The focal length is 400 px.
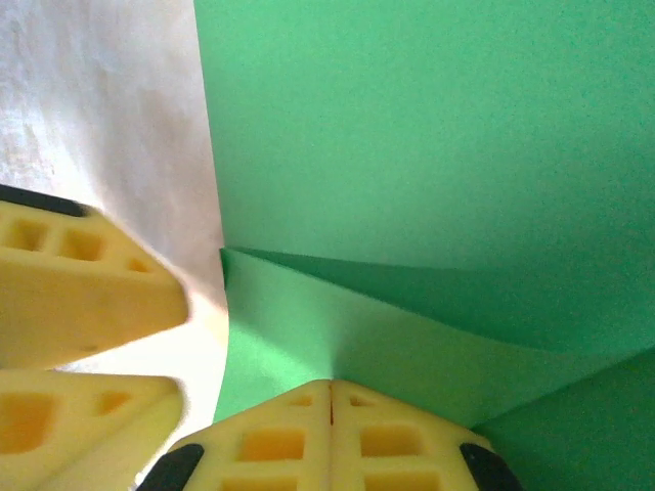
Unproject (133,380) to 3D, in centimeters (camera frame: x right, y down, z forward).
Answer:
(-4.0, 2.7, 8.2)

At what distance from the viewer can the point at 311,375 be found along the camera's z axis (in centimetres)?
9.7

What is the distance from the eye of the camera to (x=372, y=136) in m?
0.070

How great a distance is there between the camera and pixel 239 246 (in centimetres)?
10.7

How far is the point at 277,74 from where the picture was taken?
82mm

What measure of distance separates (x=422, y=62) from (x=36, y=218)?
0.099m

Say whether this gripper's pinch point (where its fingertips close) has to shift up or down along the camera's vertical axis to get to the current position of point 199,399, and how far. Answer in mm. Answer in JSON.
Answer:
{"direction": "down", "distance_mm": 21}

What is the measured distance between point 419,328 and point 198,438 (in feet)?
0.138

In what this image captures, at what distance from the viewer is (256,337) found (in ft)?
0.360

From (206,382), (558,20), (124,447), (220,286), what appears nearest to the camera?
(558,20)

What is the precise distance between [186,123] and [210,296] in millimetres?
52

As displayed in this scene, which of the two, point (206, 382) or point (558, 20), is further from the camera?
point (206, 382)

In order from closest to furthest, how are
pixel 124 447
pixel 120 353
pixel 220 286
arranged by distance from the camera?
pixel 124 447 → pixel 220 286 → pixel 120 353

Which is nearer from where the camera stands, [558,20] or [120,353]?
[558,20]

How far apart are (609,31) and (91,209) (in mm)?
118

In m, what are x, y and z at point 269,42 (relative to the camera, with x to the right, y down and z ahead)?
(-0.012, -0.042, 0.081)

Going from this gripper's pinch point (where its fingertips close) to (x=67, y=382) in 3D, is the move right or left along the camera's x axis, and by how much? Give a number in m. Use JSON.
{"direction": "left", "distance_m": 0.050}

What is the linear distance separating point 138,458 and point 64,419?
19 mm

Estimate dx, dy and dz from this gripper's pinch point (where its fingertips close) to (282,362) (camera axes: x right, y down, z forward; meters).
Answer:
(-0.012, -0.006, 0.010)

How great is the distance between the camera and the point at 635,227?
4.7 cm

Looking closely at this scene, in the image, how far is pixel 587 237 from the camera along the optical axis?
0.051 metres

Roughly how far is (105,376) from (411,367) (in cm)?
6.0

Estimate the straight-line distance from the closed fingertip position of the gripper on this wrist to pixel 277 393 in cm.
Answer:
2.1

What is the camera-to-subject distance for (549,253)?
0.055 metres

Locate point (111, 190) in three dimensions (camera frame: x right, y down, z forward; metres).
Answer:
(-0.088, -0.024, 0.163)

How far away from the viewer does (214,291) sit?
123 mm

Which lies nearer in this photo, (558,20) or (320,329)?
(558,20)
